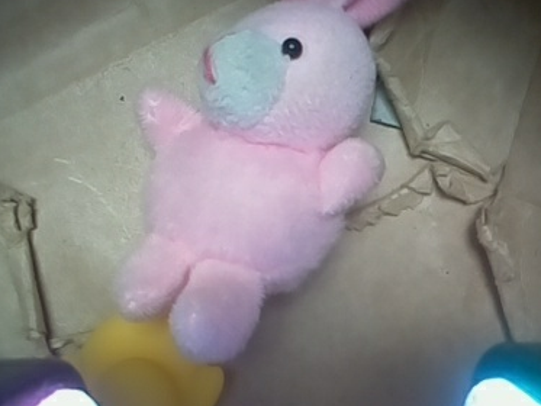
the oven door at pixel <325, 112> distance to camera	Not visible.
distance from camera to the yellow duck	9.8 cm.
depth of the pink bunny at pixel <260, 171>	9.5 cm.
